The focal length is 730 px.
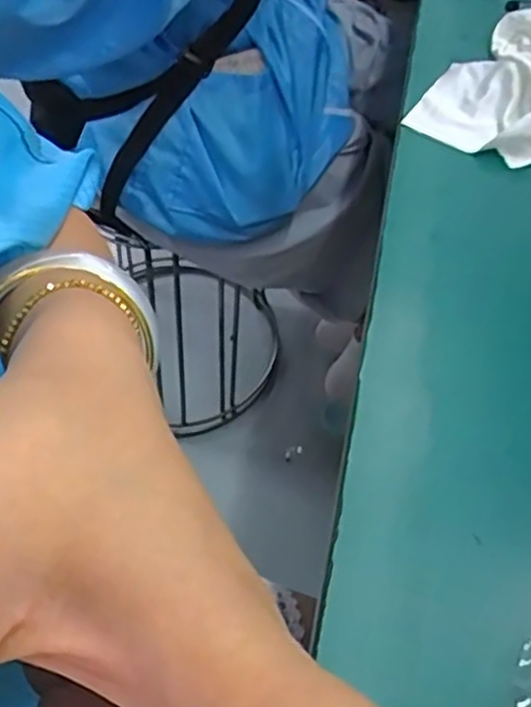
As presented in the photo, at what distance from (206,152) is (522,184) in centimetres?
32.3

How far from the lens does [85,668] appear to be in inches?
4.15

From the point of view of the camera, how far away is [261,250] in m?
0.804

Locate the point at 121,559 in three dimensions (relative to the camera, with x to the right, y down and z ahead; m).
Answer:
(-0.022, 0.031, 0.110)

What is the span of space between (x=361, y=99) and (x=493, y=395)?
0.384 m

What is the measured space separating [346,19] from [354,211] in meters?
0.210

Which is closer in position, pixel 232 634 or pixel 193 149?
pixel 232 634

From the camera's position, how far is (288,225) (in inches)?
30.74

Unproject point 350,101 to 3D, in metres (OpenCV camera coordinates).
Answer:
(0.087, -0.262, 0.772)

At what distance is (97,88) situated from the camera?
67.5cm

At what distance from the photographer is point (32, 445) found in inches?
4.73

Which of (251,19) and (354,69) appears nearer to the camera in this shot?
(251,19)

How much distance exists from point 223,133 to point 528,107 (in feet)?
0.992

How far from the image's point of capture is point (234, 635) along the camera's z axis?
0.345ft

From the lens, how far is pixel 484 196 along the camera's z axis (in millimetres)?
487

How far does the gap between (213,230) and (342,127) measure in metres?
0.169

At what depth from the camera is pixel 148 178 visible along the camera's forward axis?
0.723 metres

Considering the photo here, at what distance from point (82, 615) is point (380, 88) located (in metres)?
0.735

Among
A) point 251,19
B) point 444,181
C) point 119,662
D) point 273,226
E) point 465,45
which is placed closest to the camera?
point 119,662

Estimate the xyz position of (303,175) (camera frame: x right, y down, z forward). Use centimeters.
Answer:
(3.7, -18.3, 75.9)

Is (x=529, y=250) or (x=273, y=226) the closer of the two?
(x=529, y=250)

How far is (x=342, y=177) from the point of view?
2.580ft

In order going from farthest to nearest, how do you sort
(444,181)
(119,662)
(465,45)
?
(465,45) → (444,181) → (119,662)
